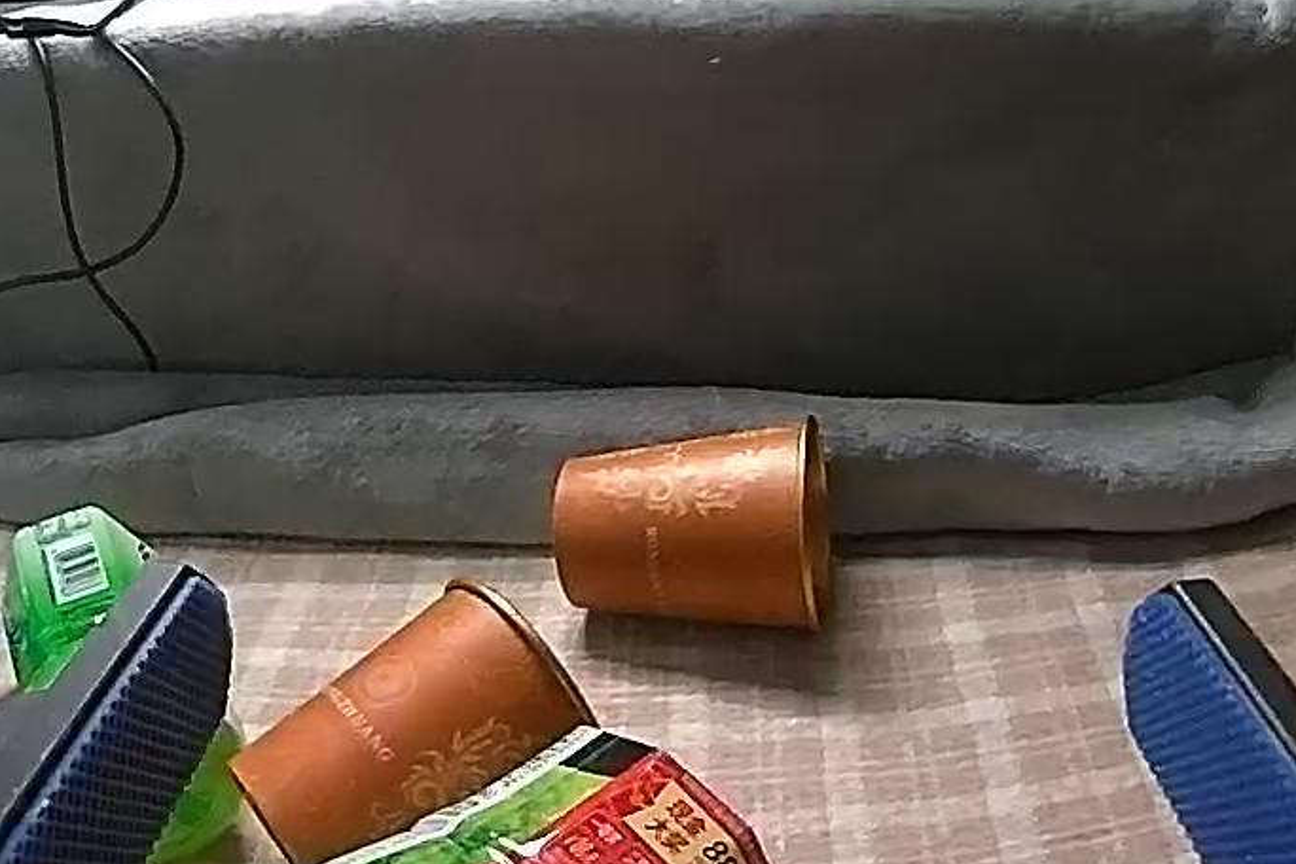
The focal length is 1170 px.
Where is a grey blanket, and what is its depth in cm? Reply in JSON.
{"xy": [182, 453], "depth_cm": 41.9}
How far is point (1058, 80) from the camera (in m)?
0.406
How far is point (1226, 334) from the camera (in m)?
0.445
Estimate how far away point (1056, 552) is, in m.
0.403
